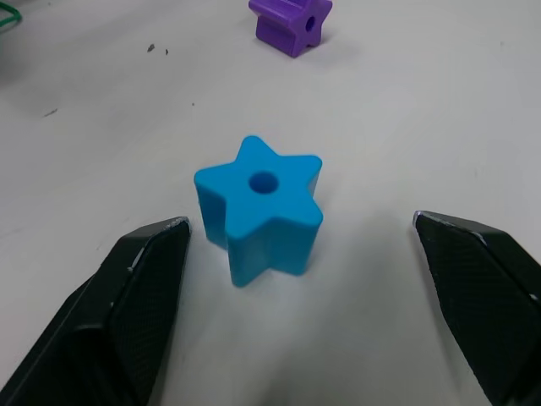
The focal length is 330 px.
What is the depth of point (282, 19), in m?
0.155
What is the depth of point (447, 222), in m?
0.088
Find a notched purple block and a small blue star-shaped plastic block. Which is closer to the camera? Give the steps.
Notched purple block: pixel (290, 24), depth ≈ 15.4 cm
Small blue star-shaped plastic block: pixel (259, 211), depth ≈ 7.8 cm
Comparison: 7.8 < 15.4
Closer to the camera: small blue star-shaped plastic block
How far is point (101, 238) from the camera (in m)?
0.098
